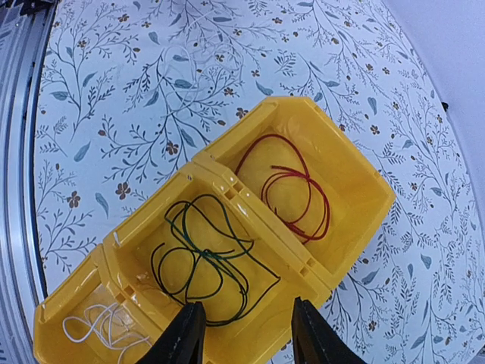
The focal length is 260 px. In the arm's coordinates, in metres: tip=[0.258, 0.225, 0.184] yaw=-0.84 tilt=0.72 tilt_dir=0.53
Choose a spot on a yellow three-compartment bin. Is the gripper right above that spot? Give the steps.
Yellow three-compartment bin: at (115, 274)
Where the gripper would land: (218, 273)
Offset right in the picture ≈ -0.087 m
Offset up in the picture ≈ 0.002 m
Picture right, in the arm's axes = (cos(yaw), sin(yaw)) = (cos(-0.84), sin(-0.84)) = (0.667, -0.745)
Picture up, in the arm's axes = (-sin(yaw), cos(yaw)) = (0.745, 0.667)
Move = offset right × picture right + offset up × picture up = -0.087 × (0.667, -0.745) + 0.002 × (0.745, 0.667) = (-0.057, 0.066) m
New position = tip + move = (0.258, 0.225) + (-0.057, 0.066) = (0.201, 0.291) m
Length of the move = √((-0.057)² + 0.066²) = 0.087 m
Lined up (within 0.02 m)? 0.087 ≥ 0.02, so no
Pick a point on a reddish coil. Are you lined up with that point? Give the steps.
Reddish coil: at (286, 172)
Where the gripper would land: (218, 273)
Offset right in the picture ≈ 0.081 m
Offset up in the picture ≈ 0.111 m
Picture right, in the arm's axes = (cos(yaw), sin(yaw)) = (cos(-0.84), sin(-0.84)) = (0.667, -0.745)
Picture up, in the arm's axes = (-sin(yaw), cos(yaw)) = (0.745, 0.667)
Move = offset right × picture right + offset up × picture up = 0.081 × (0.667, -0.745) + 0.111 × (0.745, 0.667) = (0.137, 0.014) m
New position = tip + move = (0.258, 0.225) + (0.137, 0.014) = (0.395, 0.239) m
Length of the move = √(0.137² + 0.014²) = 0.138 m
Lined up (within 0.02 m)? 0.138 ≥ 0.02, so no
